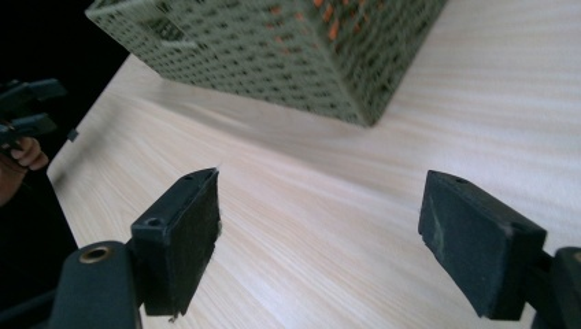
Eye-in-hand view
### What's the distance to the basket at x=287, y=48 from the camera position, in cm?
17.7 cm

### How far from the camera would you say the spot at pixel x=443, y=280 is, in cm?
14.6 cm

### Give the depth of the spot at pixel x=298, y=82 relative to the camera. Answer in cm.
20.9 cm

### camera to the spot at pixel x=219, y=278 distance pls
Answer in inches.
8.8 in

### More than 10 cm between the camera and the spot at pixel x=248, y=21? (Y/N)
Y

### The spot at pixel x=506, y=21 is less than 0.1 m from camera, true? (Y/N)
N

